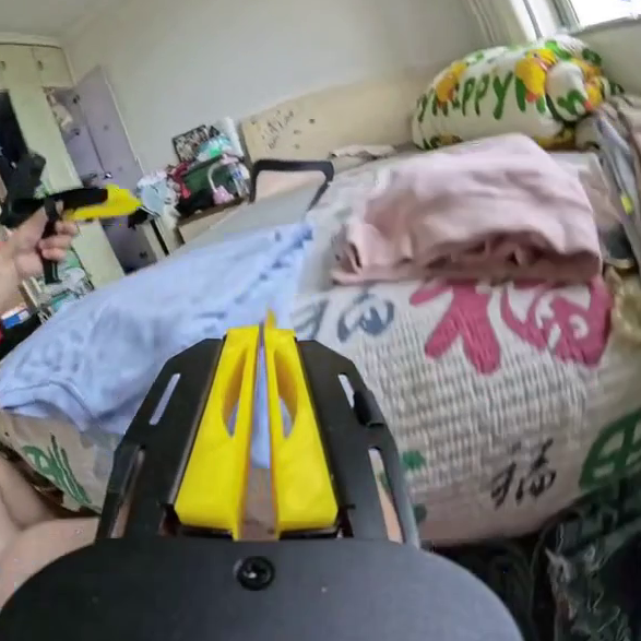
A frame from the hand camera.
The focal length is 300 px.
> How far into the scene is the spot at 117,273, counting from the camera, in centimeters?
About 219.3 cm from the camera.
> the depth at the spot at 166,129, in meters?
That's 2.009 m.
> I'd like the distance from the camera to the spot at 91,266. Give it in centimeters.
The camera is 194.1 cm from the spot at 91,266.
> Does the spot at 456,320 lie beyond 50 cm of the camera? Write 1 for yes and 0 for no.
0
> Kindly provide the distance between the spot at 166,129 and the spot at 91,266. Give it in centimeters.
130.3 cm or so.
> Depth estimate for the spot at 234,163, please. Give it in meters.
Approximately 1.875 m.
